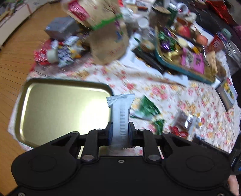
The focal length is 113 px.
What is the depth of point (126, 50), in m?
0.350
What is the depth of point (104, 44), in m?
0.290
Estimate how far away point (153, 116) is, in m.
0.295
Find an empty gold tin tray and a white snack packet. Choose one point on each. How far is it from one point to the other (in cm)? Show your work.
Empty gold tin tray: pixel (60, 108), depth ~ 27.6 cm
White snack packet: pixel (120, 111), depth ~ 14.5 cm
Offset in the image plane ~ 16.8 cm
Depth offset = 27.6 - 14.5 = 13.1 cm
Total distance = sqrt(offset in the image plane**2 + depth offset**2) = sqrt(16.8**2 + 13.1**2) = 21.3 cm
